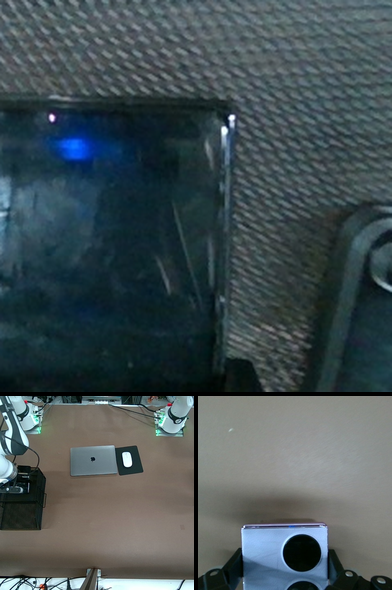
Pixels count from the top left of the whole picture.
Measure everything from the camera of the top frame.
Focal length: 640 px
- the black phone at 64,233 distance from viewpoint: 13.7 cm
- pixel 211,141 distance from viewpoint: 13.8 cm
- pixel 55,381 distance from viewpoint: 14.2 cm
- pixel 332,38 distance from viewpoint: 27.2 cm
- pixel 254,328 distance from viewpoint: 30.9 cm
